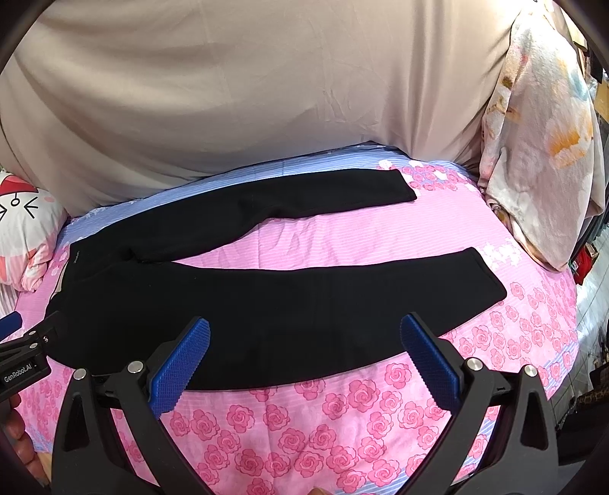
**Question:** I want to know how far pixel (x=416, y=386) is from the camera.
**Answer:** 22.2 cm.

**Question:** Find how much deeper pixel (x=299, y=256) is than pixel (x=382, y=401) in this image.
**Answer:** 15.7 cm.

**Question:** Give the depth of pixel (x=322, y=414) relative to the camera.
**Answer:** 21.3 cm.

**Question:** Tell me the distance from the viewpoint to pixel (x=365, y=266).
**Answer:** 34.5 cm.

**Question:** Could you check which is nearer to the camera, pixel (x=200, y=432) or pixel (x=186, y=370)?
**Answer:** Pixel (x=186, y=370).

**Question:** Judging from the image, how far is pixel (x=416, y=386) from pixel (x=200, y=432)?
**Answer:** 26.5 cm.

